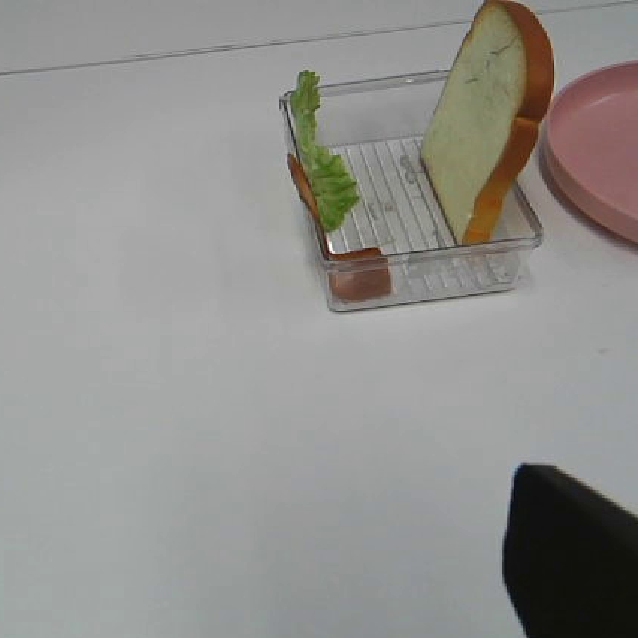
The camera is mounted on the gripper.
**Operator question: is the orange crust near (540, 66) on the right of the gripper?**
Yes

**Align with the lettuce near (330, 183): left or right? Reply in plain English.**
Right, as far as I can tell.

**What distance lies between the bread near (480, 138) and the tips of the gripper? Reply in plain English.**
Roughly 0.406 metres.

